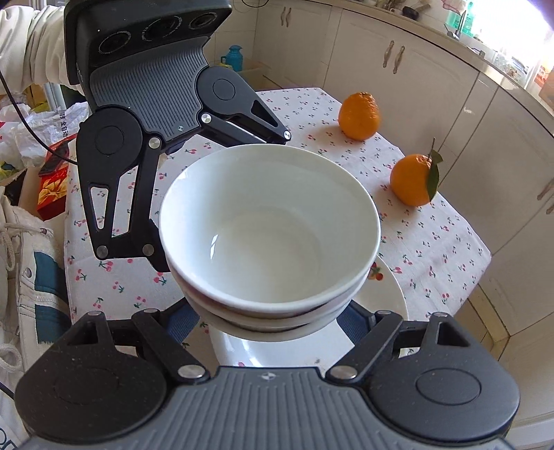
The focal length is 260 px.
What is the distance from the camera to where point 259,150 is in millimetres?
140

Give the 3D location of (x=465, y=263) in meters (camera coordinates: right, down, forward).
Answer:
(0.314, 0.041, 0.323)

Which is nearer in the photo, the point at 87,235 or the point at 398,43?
the point at 87,235

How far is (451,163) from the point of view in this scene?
82.0 cm

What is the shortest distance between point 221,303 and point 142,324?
0.029m

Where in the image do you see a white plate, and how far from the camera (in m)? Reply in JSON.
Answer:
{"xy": [388, 301], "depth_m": 0.236}

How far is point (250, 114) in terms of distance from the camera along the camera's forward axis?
17.6cm

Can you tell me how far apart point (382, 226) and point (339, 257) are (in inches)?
9.75

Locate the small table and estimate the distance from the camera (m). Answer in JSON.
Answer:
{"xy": [433, 235], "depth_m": 0.346}

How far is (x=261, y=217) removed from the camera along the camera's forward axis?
0.150 metres

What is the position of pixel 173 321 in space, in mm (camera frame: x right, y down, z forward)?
(-39, 34, 98)

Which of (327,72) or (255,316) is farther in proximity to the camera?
(327,72)

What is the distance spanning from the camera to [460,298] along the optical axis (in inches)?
11.32

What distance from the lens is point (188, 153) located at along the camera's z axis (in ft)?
1.229

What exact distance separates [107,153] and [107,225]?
0.136ft

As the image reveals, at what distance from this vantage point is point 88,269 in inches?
9.48

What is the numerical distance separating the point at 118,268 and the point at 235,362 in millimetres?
165

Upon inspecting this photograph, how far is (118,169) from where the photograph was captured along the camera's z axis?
126 mm

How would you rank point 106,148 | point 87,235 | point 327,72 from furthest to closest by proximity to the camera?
1. point 327,72
2. point 87,235
3. point 106,148
